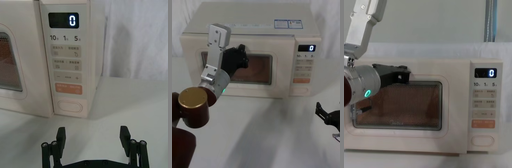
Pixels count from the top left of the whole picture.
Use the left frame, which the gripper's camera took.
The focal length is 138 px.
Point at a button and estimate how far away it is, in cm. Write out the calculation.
Location: (69, 106)
Endpoints: (58, 105), (82, 107)
Size in pixels = sqrt((82 - 58)^2 + (107 - 105)^2) = 24 px
True size ≈ 5.6 cm
Distance = focal length * true size / size in pixels = 138 * 5.6 / 24 = 32.2 cm
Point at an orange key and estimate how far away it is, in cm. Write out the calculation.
Location: (68, 88)
Endpoints: (55, 87), (82, 90)
Size in pixels = sqrt((82 - 55)^2 + (90 - 87)^2) = 27 px
True size ≈ 5.8 cm
Distance = focal length * true size / size in pixels = 138 * 5.8 / 27 = 29.6 cm
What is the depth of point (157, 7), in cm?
48.4
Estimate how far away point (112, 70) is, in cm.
62.3
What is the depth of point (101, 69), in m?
0.505
